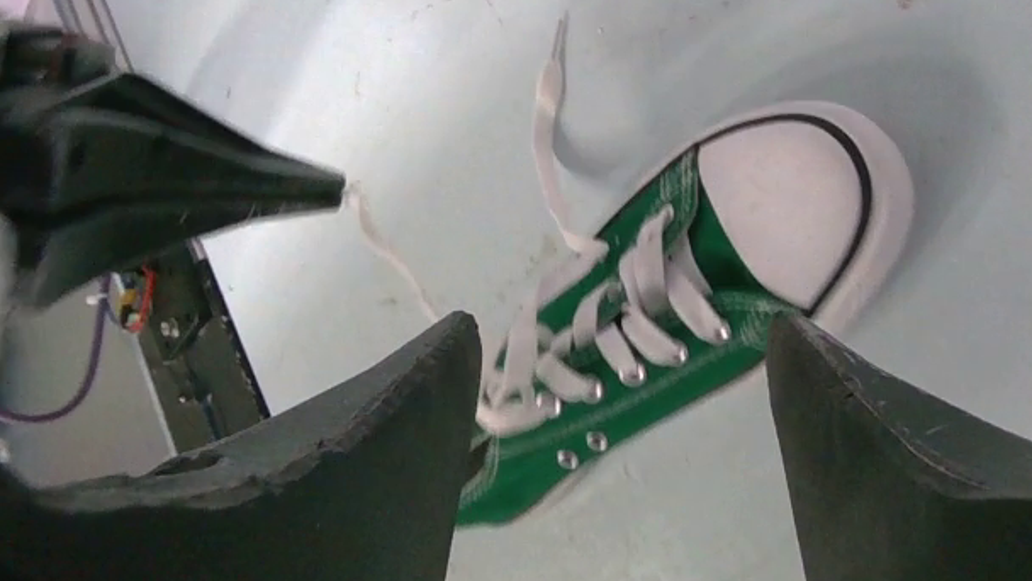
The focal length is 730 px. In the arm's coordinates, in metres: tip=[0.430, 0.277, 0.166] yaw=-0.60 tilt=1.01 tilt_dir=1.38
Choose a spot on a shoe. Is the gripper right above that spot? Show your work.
Shoe: at (759, 230)
Where the gripper would land: (805, 289)
Error right in the picture ≈ -0.016 m
Error up in the picture ≈ 0.020 m
Picture right, in the arm's axes = (cos(yaw), sin(yaw)) = (cos(-0.60), sin(-0.60)) = (0.825, -0.565)
Picture up, in the arm's axes = (-sin(yaw), cos(yaw)) = (0.565, 0.825)
Move = error right × picture right + error up × picture up = -0.016 × (0.825, -0.565) + 0.020 × (0.565, 0.825) = (-0.002, 0.026) m
Goal = tip + move = (0.430, 0.277) + (-0.002, 0.026) = (0.428, 0.303) m
Distance to move = √((-0.002)² + 0.026²) = 0.026 m
Lined up (within 0.02 m)? 0.026 ≥ 0.02, so no
